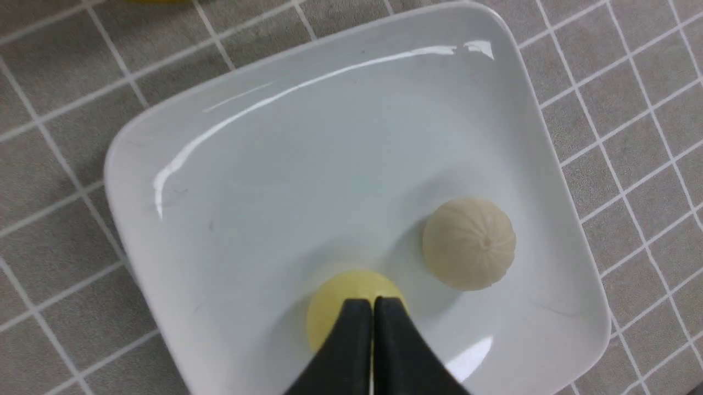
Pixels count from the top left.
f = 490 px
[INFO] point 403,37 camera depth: 0.280 m.
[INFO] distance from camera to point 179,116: 0.246 m.
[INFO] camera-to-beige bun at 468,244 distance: 0.262 m.
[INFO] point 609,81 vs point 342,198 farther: Point 609,81.
